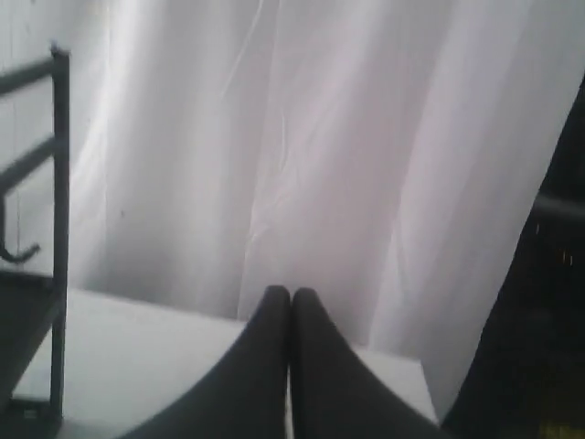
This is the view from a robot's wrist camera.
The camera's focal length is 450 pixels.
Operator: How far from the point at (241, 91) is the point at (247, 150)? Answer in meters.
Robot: 0.091
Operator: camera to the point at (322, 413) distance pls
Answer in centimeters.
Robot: 6.3
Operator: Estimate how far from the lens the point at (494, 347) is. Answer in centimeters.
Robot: 163.8
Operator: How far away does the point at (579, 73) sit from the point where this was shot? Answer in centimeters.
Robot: 58.7
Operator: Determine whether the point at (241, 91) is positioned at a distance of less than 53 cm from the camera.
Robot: no
